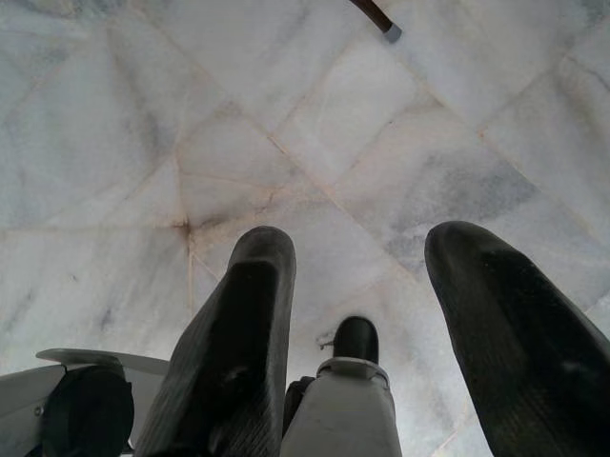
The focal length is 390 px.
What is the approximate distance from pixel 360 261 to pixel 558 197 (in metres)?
0.342

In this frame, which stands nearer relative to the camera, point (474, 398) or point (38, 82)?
point (474, 398)

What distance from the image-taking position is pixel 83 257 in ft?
2.324

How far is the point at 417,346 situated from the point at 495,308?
0.603 metres

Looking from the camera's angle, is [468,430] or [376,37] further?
[376,37]

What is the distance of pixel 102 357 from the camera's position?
0.348 metres

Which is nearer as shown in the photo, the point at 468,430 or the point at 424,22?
the point at 468,430

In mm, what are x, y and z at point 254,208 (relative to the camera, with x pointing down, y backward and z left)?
(-30, -681, 90)

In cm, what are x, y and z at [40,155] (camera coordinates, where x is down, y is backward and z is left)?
(-13.8, -74.6, 51.8)

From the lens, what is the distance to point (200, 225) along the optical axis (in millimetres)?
688

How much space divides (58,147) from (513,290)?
0.866m

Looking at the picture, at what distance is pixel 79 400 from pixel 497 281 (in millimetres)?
330

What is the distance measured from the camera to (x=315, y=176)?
0.676m

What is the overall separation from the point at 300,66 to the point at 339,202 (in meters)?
0.263

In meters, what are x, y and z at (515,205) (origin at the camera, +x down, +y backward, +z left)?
(-0.035, -0.639, -0.348)

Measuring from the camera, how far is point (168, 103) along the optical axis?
0.723 meters

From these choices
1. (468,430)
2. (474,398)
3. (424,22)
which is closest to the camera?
(474,398)

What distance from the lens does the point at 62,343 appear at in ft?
2.279

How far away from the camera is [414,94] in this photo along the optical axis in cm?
67.6

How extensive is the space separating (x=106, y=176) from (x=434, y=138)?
60.3 cm

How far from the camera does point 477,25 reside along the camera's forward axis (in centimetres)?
68.1

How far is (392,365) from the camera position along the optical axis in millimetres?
625

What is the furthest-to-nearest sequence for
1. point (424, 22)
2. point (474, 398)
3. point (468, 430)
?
1. point (424, 22)
2. point (468, 430)
3. point (474, 398)
